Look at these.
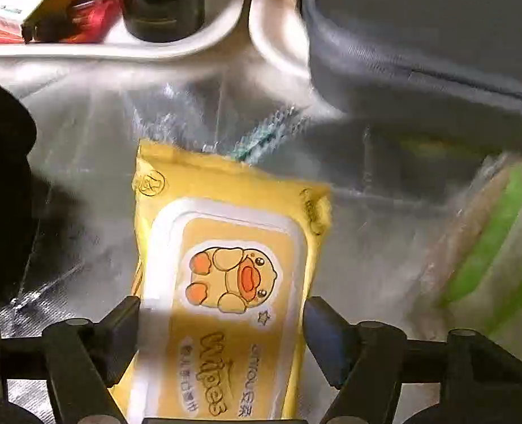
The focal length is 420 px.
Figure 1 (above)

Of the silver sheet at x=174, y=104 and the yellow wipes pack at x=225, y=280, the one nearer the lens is the yellow wipes pack.
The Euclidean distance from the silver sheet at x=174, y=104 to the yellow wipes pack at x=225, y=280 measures seven inches.
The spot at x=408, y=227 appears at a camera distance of ten inches.
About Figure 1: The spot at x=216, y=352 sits five inches from the camera.
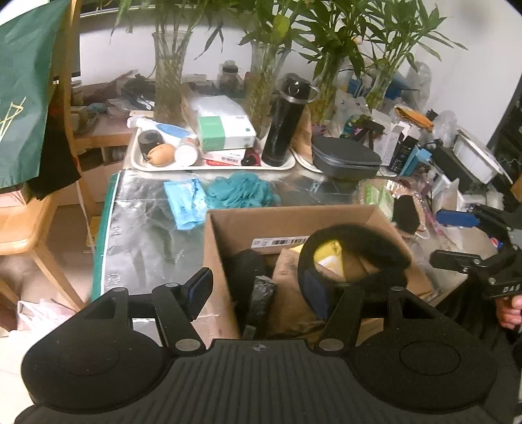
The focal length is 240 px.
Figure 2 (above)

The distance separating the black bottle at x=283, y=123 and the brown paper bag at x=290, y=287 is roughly seventeen inches.
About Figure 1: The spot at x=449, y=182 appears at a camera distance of eleven inches.
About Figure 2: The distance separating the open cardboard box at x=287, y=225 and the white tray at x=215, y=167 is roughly thirteen inches.
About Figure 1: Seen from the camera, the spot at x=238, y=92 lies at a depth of eleven inches.
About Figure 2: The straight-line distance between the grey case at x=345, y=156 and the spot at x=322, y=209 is fifteen inches.
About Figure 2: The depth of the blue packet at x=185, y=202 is eighteen inches.
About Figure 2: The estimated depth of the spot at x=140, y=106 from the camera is twenty-eight inches.
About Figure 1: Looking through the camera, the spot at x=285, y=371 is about five inches away.
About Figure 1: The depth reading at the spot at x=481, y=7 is nine inches.
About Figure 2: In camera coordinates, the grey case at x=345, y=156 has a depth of twenty-four inches.
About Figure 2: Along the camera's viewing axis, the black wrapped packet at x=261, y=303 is nine inches out.
